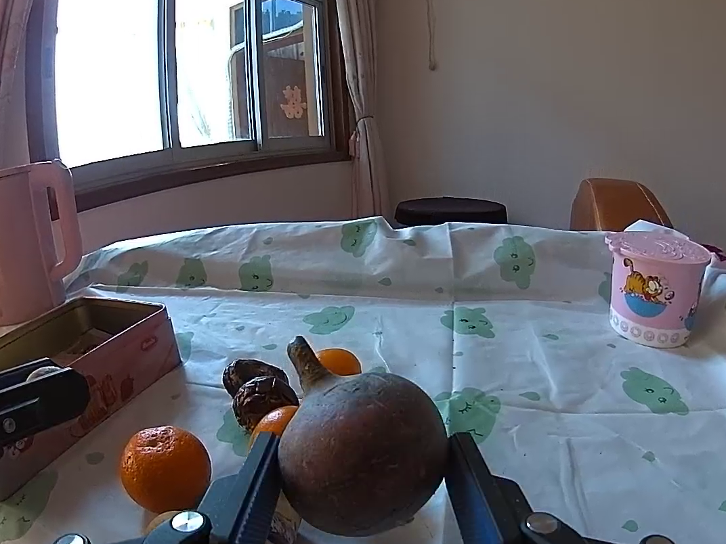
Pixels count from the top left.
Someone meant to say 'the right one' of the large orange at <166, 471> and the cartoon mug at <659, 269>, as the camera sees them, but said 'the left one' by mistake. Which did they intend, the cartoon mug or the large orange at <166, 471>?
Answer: the cartoon mug
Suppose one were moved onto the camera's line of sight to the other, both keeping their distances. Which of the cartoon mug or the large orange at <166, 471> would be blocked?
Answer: the cartoon mug
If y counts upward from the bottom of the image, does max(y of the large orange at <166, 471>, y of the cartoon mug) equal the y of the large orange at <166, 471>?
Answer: no
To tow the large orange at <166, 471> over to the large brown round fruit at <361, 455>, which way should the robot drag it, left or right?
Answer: right
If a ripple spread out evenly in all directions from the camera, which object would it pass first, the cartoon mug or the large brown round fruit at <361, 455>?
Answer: the large brown round fruit
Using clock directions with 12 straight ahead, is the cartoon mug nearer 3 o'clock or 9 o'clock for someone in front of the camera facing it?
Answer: 9 o'clock
